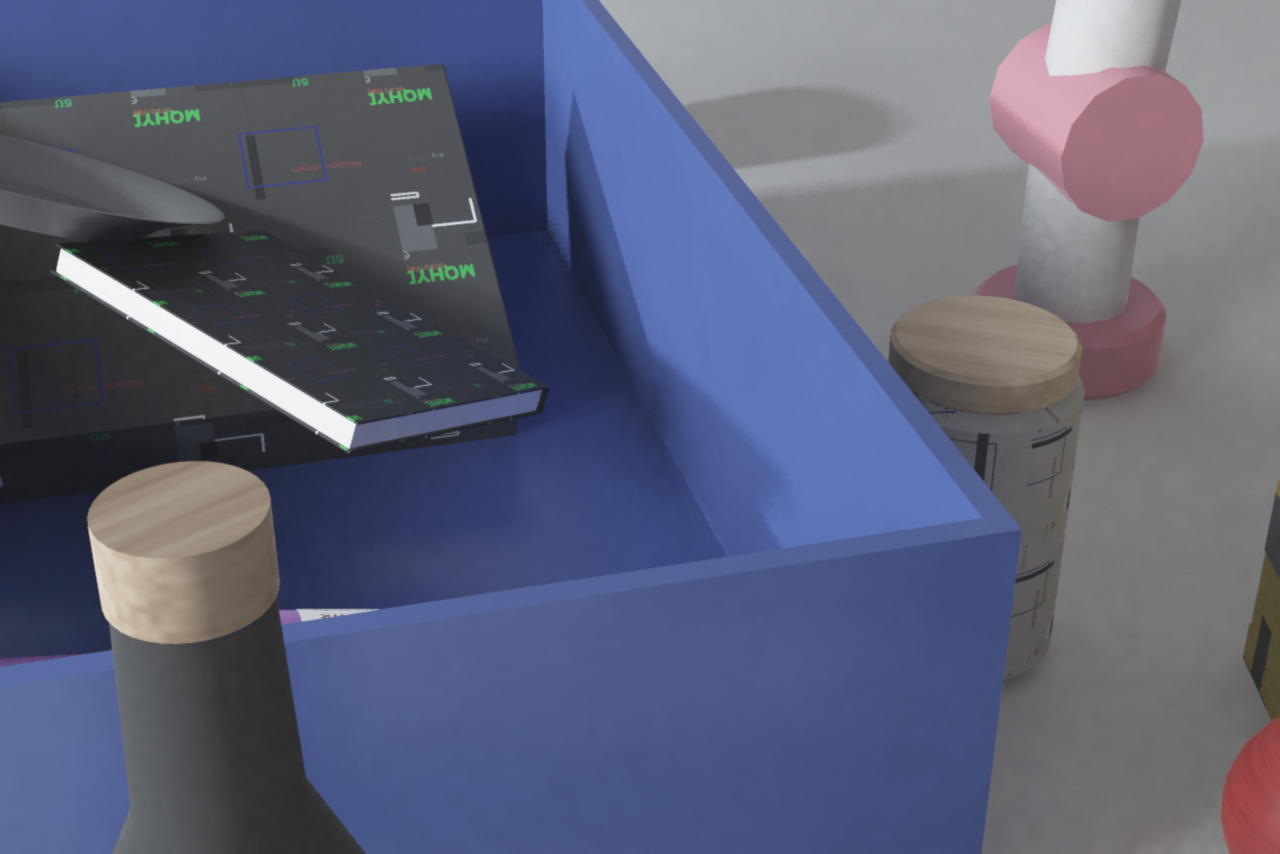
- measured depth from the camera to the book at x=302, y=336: 793mm
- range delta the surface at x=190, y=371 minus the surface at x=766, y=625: 321mm
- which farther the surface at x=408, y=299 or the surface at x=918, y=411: the surface at x=408, y=299
